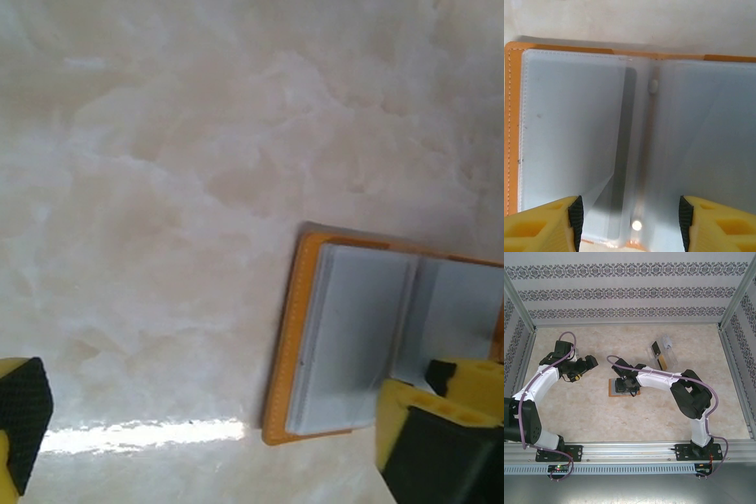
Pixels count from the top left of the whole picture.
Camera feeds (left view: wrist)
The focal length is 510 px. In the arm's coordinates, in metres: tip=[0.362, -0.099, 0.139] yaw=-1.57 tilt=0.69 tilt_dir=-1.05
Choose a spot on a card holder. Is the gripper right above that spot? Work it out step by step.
Card holder: at (366, 333)
Where the gripper would land: (106, 253)
Error right in the picture ≈ 0.125 m
Error up in the picture ≈ -0.056 m
Picture right, in the arm's axes = (cos(yaw), sin(yaw)) = (cos(-1.57), sin(-1.57)) = (0.001, -1.000)
Picture up, in the arm's axes = (-sin(yaw), cos(yaw)) = (1.000, 0.001)
Move = error right · picture right + error up · picture up = 0.125 · (0.001, -1.000) + (-0.056) · (1.000, 0.001) = (-0.056, -0.125) m
Target = tip + move = (0.362, -0.099) + (-0.056, -0.125) = (0.306, -0.224) m
Length of the move = √((-0.056)² + (-0.125)²) = 0.137 m
Lined up (within 0.02 m)? 0.137 ≥ 0.02, so no
